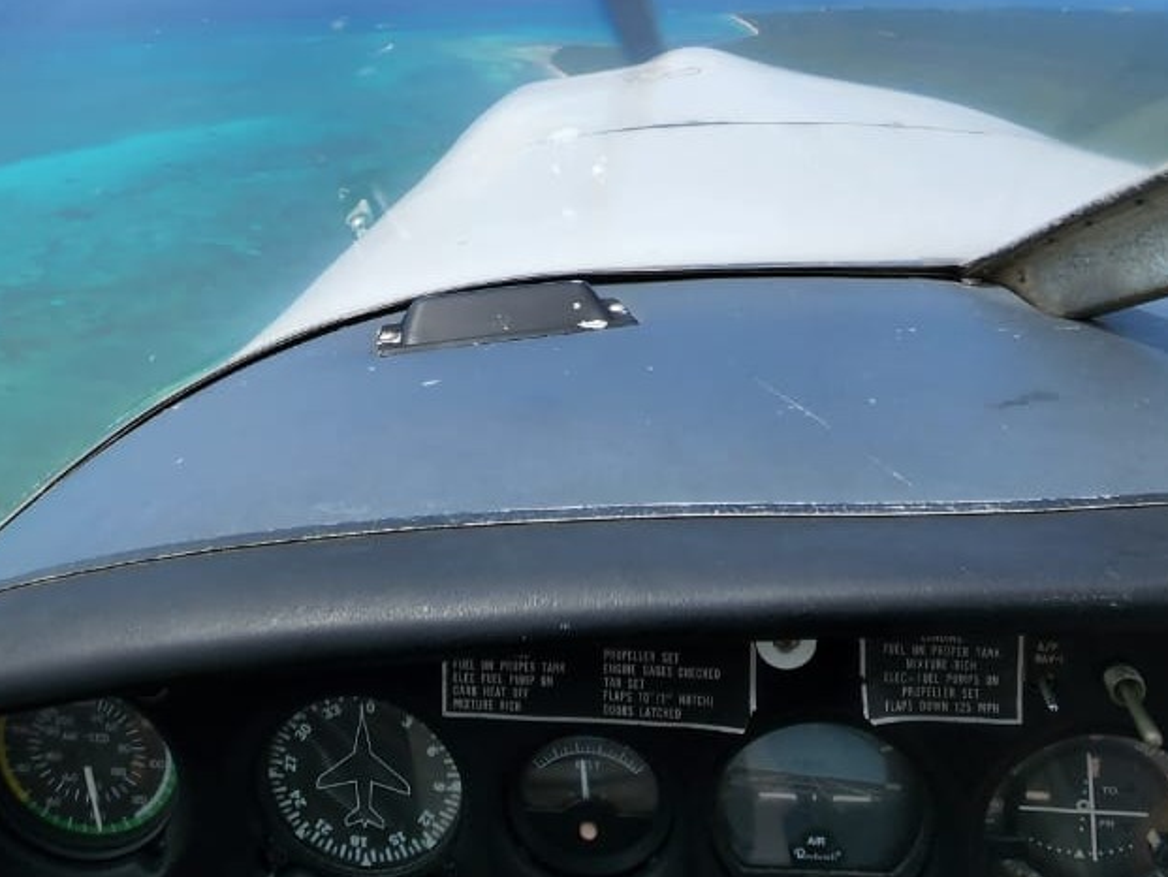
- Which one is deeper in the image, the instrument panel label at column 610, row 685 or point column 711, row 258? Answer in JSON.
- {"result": "point column 711, row 258"}
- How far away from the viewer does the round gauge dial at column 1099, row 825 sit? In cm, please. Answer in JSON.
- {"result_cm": 60.9}
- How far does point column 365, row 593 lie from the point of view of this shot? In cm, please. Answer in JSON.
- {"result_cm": 51.7}
